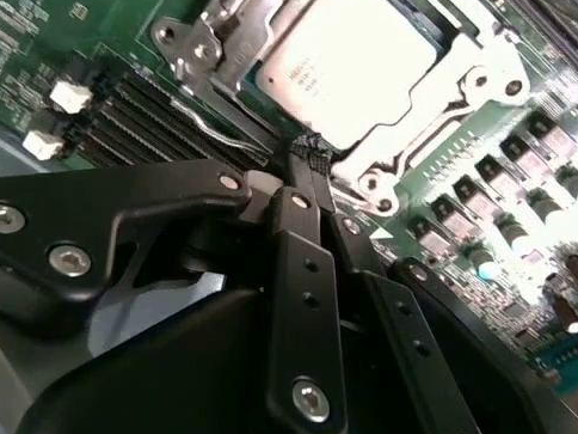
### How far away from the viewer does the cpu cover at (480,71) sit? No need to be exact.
14 cm.

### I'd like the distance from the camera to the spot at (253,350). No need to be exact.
8 cm.

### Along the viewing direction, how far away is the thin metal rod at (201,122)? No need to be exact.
16 cm.

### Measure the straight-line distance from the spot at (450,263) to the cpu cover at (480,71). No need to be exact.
8 cm.

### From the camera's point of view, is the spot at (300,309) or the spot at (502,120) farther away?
The spot at (502,120).

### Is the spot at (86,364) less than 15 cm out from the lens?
Yes.

